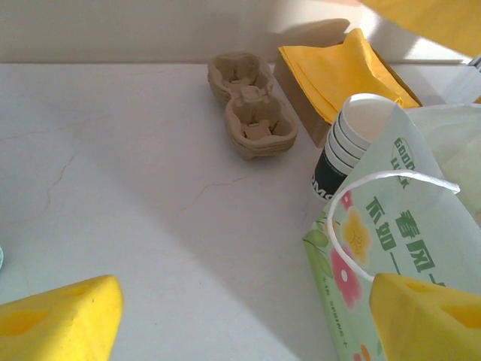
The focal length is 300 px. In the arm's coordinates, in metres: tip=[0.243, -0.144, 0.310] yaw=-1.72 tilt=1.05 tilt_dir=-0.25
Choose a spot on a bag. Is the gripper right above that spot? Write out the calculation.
Bag: pixel (400, 225)
Spot straight below the gripper: (205, 354)
Error right in the image: about 0.130 m
Error up in the image: about 0.071 m
Image right, in the arm's axes = (cos(yaw), sin(yaw)) = (cos(-1.72), sin(-1.72)) = (-0.149, -0.989)
Image up, in the arm's axes = (-sin(yaw), cos(yaw)) = (0.989, -0.149)
Move = error right * image right + error up * image up = 0.130 * (-0.149, -0.989) + 0.071 * (0.989, -0.149) = (0.051, -0.139) m
Target = tip + move = (0.243, -0.144) + (0.051, -0.139) = (0.294, -0.283) m
Length of the move = sqrt(0.051^2 + (-0.139)^2) = 0.148 m
Lined up (within 0.02 m)? 0.148 >= 0.02, so no
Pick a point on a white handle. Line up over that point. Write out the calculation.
White handle: pixel (406, 173)
Spot straight below the gripper: (205, 354)
Error right in the image: about 0.099 m
Error up in the image: about 0.075 m
Image right, in the arm's axes = (cos(yaw), sin(yaw)) = (cos(-1.72), sin(-1.72)) = (-0.149, -0.989)
Image up, in the arm's axes = (-sin(yaw), cos(yaw)) = (0.989, -0.149)
Move = error right * image right + error up * image up = 0.099 * (-0.149, -0.989) + 0.075 * (0.989, -0.149) = (0.059, -0.109) m
Target = tip + move = (0.243, -0.144) + (0.059, -0.109) = (0.302, -0.253) m
Length of the move = sqrt(0.059^2 + (-0.109)^2) = 0.124 m
Already lined up (within 0.02 m)? 0.124 >= 0.02, so no
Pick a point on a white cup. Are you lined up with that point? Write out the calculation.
White cup: pixel (364, 114)
Spot straight below the gripper: (205, 354)
Error right in the image: about 0.168 m
Error up in the image: about 0.238 m
Image right, in the arm's axes = (cos(yaw), sin(yaw)) = (cos(-1.72), sin(-1.72)) = (-0.149, -0.989)
Image up, in the arm's axes = (-sin(yaw), cos(yaw)) = (0.989, -0.149)
Move = error right * image right + error up * image up = 0.168 * (-0.149, -0.989) + 0.238 * (0.989, -0.149) = (0.210, -0.202) m
Target = tip + move = (0.243, -0.144) + (0.210, -0.202) = (0.453, -0.346) m
Length of the move = sqrt(0.210^2 + (-0.202)^2) = 0.291 m
Lined up (within 0.02 m)? 0.291 >= 0.02, so no
